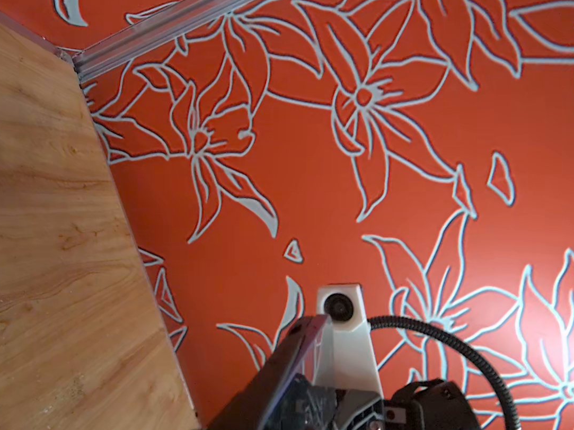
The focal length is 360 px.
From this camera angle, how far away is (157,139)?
26.29 inches

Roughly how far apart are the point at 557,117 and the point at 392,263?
1.107 feet

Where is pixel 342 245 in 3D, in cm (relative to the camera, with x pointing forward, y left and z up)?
(66.4, -9.8, -5.4)

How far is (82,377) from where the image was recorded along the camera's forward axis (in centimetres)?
36.6

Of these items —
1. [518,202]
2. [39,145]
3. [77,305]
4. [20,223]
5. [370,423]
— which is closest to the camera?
[370,423]

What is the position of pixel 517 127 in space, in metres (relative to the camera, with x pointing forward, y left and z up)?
(0.648, -0.374, 0.131)

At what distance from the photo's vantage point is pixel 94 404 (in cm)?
36.9

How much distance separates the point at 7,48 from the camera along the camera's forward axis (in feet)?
1.417

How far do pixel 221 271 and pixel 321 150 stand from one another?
280 mm

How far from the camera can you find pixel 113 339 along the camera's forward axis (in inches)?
17.46

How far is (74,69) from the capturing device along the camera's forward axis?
2.089 ft

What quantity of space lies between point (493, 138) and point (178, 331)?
65.0 centimetres

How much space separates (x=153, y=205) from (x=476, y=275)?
60.0 centimetres

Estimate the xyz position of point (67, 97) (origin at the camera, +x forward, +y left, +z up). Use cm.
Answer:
(53.1, 34.2, 17.0)

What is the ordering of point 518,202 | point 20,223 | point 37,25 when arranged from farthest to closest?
point 518,202 > point 37,25 > point 20,223

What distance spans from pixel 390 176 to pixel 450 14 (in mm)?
260

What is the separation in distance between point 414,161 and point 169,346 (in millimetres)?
520

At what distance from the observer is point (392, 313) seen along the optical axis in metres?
0.667

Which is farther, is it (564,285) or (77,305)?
(564,285)

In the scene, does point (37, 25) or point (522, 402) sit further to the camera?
point (522, 402)

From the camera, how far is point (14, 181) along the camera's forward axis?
366 mm

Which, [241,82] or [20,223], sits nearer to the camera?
[20,223]

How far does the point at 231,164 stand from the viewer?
0.665 metres
